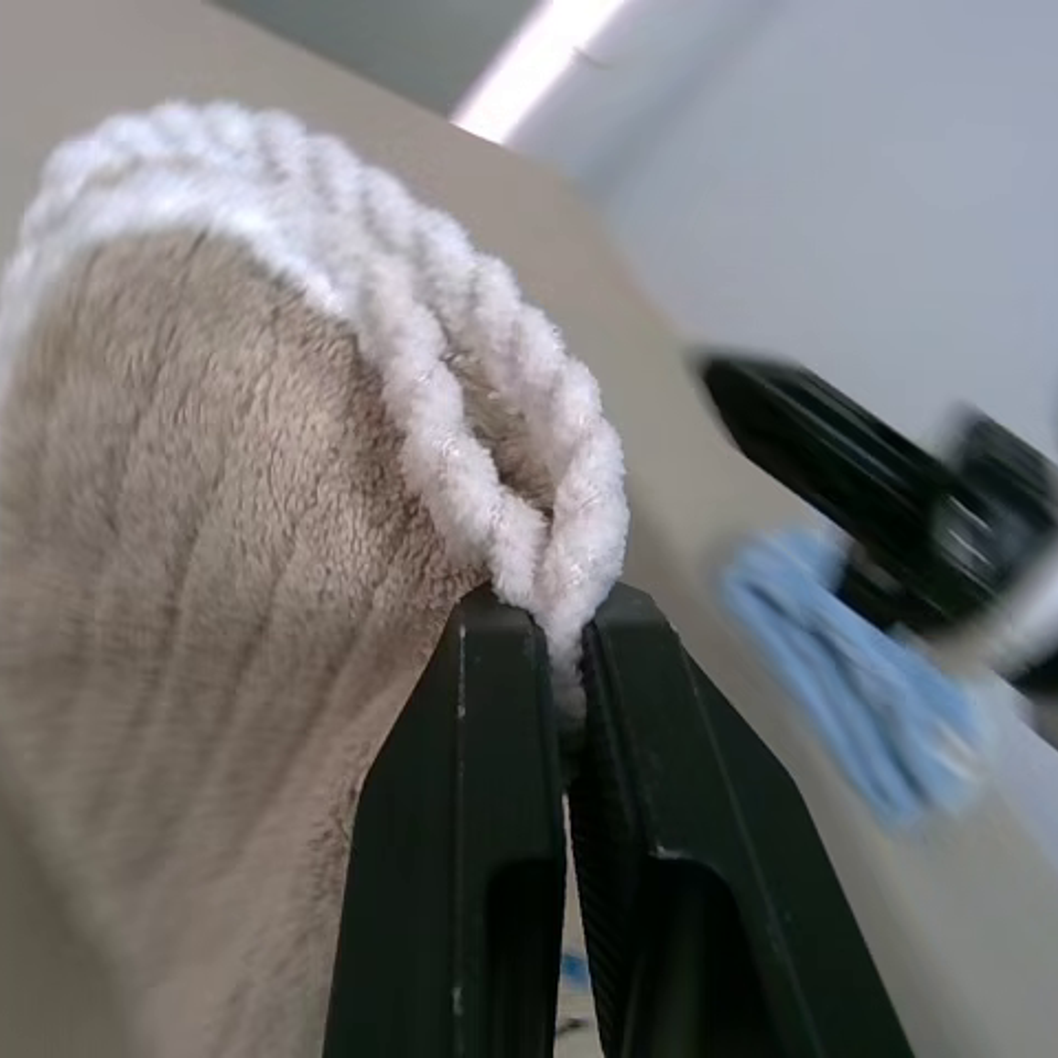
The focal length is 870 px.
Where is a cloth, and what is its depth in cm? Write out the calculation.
Pixel: (904, 732)
Edge pixels: (754, 541), (964, 804)
Apparent size = √((964 - 754)² + (804 - 541)²) = 337 px
True size ≈ 16.3 cm
Depth = focal length × true size / apparent size = 870 × 16.3 / 337 = 42.1 cm
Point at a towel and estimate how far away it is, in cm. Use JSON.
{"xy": [278, 417], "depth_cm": 10.4}
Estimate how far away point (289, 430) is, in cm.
10.4
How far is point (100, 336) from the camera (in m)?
0.113
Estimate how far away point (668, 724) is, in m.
0.070
